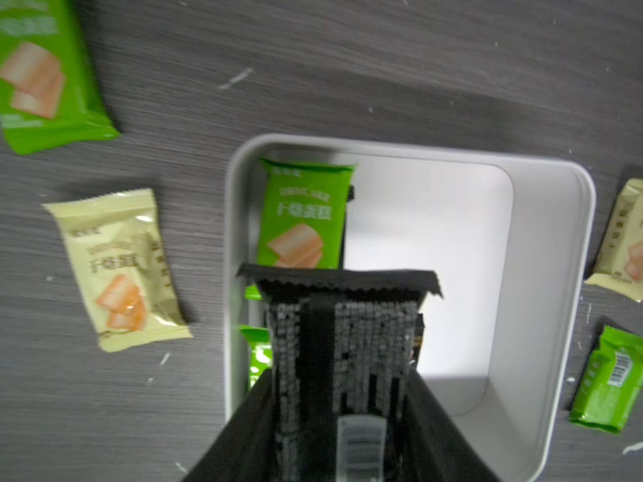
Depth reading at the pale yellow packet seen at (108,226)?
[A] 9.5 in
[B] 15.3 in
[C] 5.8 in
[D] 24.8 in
C

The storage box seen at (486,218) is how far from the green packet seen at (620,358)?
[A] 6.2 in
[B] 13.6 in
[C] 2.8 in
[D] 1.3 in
A

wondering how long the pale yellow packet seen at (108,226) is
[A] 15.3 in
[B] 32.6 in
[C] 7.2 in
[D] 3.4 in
D

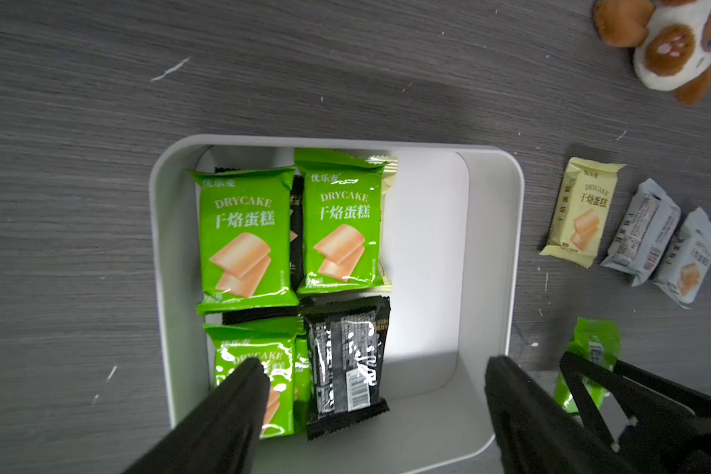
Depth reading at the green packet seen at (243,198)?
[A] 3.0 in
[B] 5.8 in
B

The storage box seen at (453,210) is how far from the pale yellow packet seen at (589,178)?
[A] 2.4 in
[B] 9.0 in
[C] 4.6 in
C

